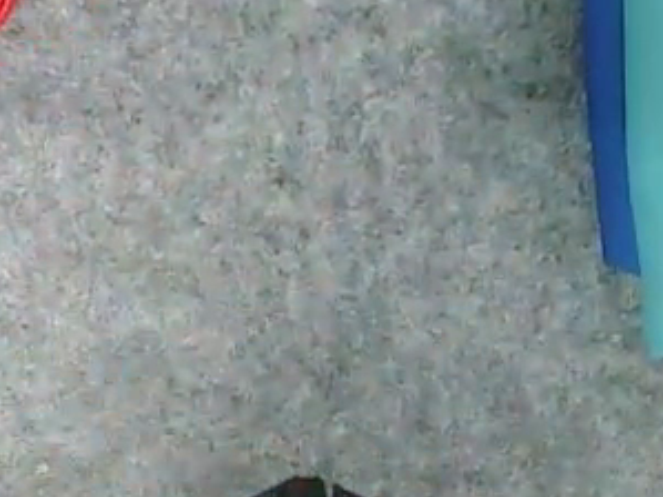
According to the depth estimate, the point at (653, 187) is 18.8 cm from the camera.
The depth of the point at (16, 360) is 23.2 cm.
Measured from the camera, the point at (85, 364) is 23.1 cm away.
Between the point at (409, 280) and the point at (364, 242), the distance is 1.3 cm.
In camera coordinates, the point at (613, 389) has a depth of 22.8 cm.
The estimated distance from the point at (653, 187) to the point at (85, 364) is 13.0 cm.
